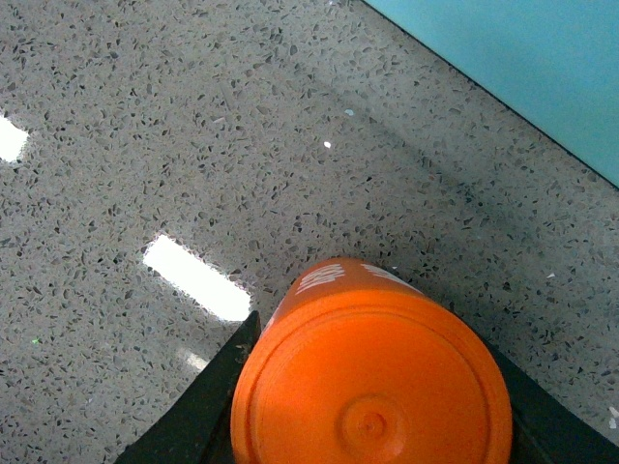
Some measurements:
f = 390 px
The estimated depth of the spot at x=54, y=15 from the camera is 14.2 centimeters.
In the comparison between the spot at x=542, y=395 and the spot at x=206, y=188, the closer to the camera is the spot at x=542, y=395.
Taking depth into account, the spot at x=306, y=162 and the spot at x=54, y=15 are 10.9 centimeters apart.
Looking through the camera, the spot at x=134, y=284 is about 14.1 centimeters away.
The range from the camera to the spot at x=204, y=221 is 14.0 centimeters.
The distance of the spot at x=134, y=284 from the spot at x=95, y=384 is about 4.0 centimeters.
